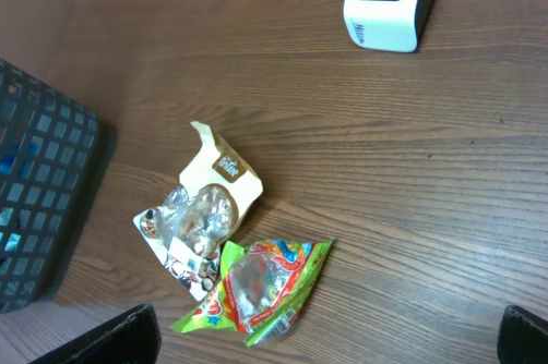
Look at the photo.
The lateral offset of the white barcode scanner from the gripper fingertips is 7cm right.
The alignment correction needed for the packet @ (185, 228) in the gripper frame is 19cm left and 16cm down.
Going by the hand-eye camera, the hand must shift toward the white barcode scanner up.
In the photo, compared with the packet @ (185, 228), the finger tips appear lower.
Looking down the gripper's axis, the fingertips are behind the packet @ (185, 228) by 33cm.
